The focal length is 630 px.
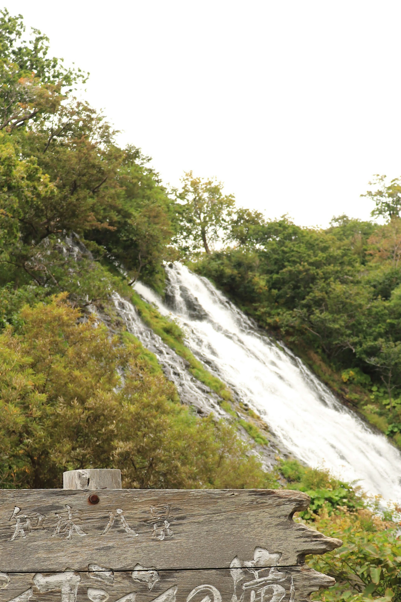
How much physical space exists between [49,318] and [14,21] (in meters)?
12.5

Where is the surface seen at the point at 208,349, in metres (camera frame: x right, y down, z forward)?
(0.19, 1.17, 15.15)

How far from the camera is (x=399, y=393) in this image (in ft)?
63.4

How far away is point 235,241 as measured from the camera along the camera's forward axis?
80.2ft

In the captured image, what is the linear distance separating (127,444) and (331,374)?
48.0ft

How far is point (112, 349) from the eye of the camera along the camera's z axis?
7276mm

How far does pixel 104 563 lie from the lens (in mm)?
1690

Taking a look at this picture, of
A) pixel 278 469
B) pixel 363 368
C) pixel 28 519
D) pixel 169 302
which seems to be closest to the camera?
pixel 28 519

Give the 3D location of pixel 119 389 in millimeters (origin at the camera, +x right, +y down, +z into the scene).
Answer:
(-980, 1065, 7508)

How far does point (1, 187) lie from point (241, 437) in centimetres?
609

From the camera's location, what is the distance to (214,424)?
317 inches

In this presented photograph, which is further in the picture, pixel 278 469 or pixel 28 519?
pixel 278 469

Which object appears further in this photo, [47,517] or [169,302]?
[169,302]

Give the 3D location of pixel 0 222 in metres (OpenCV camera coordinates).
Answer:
(-3.39, -1.33, 10.70)

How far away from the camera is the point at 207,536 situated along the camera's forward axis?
1796 millimetres

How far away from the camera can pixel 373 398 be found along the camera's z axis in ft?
62.9

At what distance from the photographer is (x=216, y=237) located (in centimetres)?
2536

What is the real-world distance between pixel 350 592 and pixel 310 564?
0.92ft

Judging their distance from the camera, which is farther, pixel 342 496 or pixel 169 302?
pixel 169 302

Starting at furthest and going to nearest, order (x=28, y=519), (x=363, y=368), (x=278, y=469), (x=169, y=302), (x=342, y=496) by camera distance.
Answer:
(x=363, y=368) > (x=169, y=302) > (x=278, y=469) > (x=342, y=496) > (x=28, y=519)

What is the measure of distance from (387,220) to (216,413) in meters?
23.0

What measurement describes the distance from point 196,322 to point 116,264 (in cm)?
259

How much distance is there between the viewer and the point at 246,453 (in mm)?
10344
